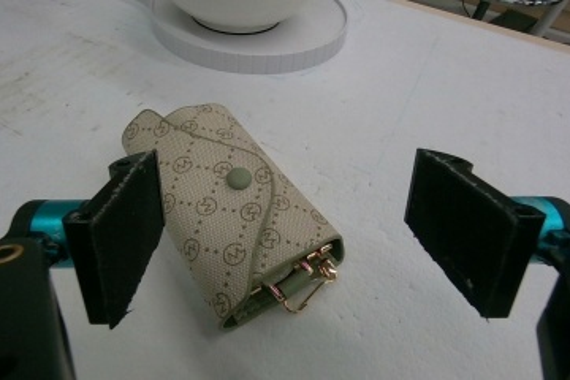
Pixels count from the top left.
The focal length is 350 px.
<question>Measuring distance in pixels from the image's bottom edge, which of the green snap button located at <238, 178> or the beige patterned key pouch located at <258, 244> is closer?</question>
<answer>the beige patterned key pouch</answer>
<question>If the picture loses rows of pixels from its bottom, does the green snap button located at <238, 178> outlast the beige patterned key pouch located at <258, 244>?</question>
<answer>yes</answer>
